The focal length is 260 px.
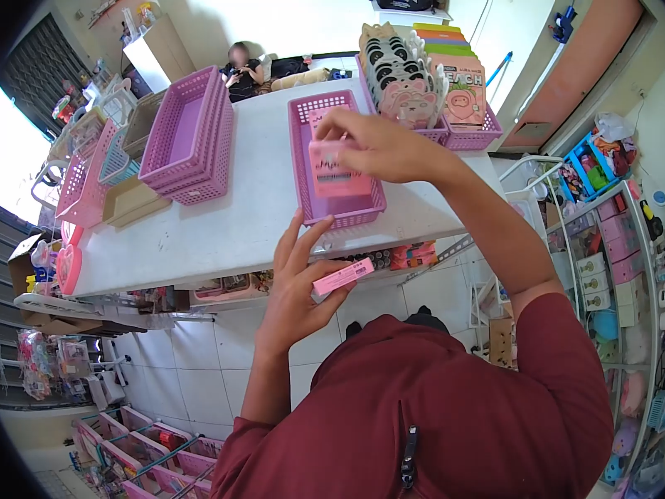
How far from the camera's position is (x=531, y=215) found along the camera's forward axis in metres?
1.004

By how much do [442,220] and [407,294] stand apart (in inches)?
45.27

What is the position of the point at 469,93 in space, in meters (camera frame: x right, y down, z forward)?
(0.251, -0.293, 0.365)

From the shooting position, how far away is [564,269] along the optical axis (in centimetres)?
97.7

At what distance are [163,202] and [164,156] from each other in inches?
4.41

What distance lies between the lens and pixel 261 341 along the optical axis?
0.331 metres

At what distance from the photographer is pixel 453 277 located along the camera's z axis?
1.381 meters

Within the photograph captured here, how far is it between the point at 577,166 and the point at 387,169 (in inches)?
83.18

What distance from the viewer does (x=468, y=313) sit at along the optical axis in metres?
1.311

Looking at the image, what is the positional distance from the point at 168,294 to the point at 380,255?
0.753 meters

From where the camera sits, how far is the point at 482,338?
1.199m

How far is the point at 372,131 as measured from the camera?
0.246 meters

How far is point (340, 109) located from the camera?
10.32 inches

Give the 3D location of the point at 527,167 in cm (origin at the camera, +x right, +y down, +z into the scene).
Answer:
(155.4, -65.6, 153.7)

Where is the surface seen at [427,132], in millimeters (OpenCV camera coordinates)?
(157, -195, 375)

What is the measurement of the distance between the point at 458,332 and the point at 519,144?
141.3 cm

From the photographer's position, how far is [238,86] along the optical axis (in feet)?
5.850

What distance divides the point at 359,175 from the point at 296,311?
0.630 feet
